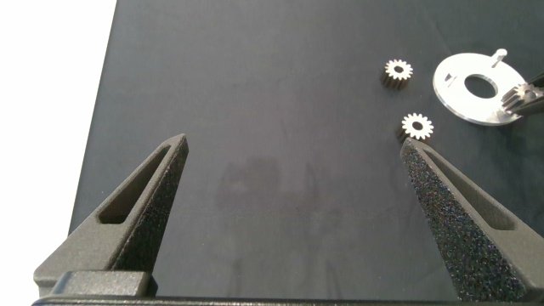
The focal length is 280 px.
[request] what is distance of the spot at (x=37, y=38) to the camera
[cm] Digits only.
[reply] 50.4
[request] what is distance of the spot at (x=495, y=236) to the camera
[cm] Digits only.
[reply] 7.4
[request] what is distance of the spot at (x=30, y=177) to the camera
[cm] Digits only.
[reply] 38.0
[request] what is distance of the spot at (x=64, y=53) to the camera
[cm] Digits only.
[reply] 48.6
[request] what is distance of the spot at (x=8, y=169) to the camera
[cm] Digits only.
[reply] 38.6
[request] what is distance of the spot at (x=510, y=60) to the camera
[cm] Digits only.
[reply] 46.0
